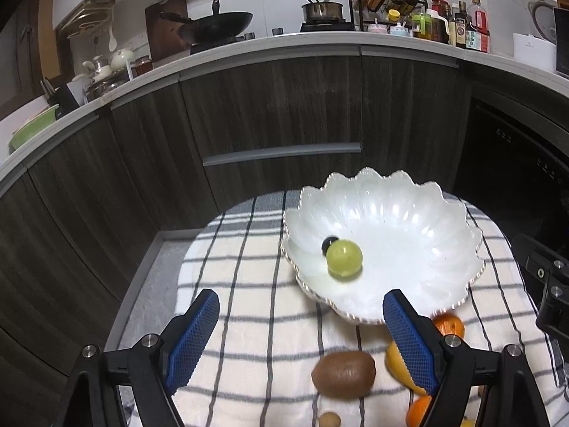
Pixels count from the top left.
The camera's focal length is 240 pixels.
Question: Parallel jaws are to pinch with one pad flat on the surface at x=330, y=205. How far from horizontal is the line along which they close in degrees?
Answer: 40 deg

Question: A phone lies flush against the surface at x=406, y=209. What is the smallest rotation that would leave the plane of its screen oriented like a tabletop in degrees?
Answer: 45 deg

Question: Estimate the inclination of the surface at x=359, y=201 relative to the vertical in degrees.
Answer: 42 deg

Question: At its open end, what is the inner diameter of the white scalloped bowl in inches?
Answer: 11 in

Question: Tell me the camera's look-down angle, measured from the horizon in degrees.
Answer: 37 deg

